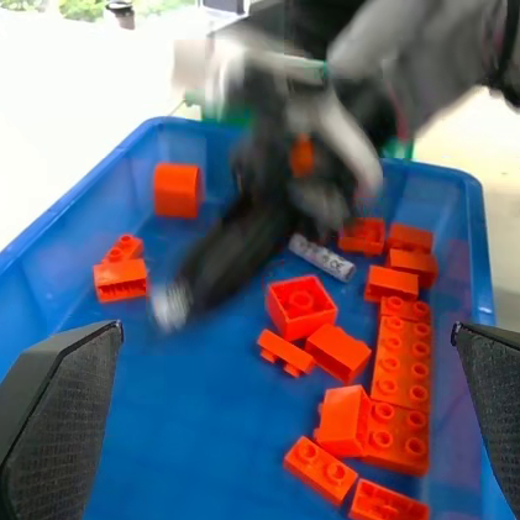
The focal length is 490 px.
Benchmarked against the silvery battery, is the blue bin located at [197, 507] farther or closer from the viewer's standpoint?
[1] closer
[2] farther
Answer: 1
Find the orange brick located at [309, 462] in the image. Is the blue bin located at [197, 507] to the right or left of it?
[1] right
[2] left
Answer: 2
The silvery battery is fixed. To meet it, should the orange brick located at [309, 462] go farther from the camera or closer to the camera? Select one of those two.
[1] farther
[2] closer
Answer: 1
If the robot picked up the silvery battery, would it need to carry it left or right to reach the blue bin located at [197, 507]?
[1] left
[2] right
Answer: 1
